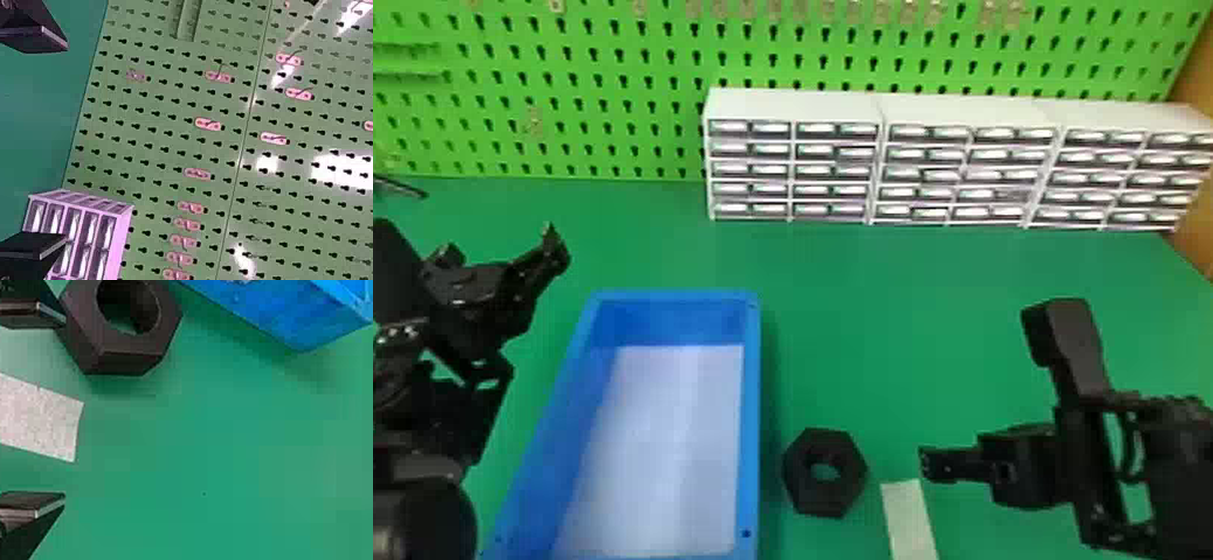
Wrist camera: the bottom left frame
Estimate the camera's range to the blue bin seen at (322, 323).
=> around 36.1 centimeters
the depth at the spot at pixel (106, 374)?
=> around 29.5 centimeters
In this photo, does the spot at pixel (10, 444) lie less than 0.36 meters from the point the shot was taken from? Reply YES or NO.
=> YES
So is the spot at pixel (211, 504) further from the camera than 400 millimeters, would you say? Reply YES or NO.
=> NO
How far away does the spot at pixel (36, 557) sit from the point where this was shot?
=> around 25.6 centimeters
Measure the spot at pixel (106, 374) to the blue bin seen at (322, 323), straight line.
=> around 23.2 centimeters
